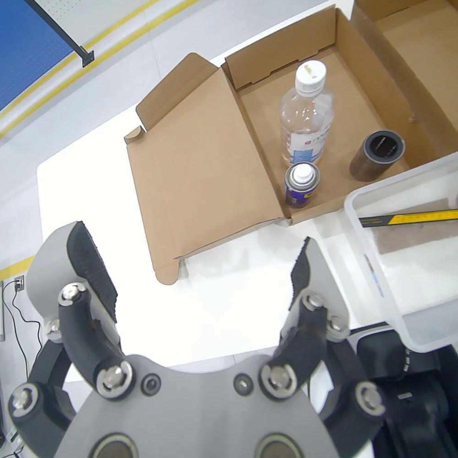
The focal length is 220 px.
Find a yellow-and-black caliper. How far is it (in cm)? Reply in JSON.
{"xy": [425, 216], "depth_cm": 30.5}
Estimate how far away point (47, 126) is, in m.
1.930
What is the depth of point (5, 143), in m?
2.145
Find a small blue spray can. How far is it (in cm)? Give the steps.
Position in the image: (302, 185)
Edges: (285, 185), (318, 185)
Apparent size = 318 − 285 = 33 px
Physical size ≈ 4.2 cm
Distance = focal length × physical size ÷ apparent size = 220 × 4.2 ÷ 33 = 28.0 cm
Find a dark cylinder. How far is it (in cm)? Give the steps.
Position in the image: (377, 156)
Edges: (363, 142), (387, 169)
Apparent size = √((387 − 363)² + (169 − 142)²) = 36 px
Physical size ≈ 5.0 cm
Distance = focal length × physical size ÷ apparent size = 220 × 5.0 ÷ 36 = 30.6 cm
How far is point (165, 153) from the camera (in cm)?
45.6
